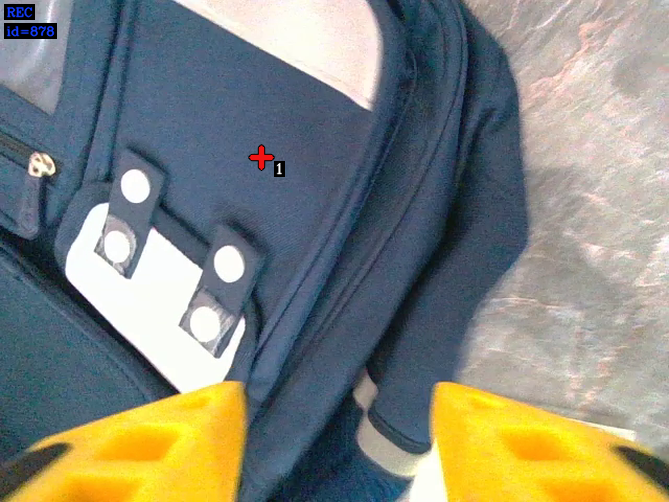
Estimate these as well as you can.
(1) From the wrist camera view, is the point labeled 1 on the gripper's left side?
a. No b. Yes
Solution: b
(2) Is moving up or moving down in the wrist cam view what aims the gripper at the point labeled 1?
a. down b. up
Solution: b
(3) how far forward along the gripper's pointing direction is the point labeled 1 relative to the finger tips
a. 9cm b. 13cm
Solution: a
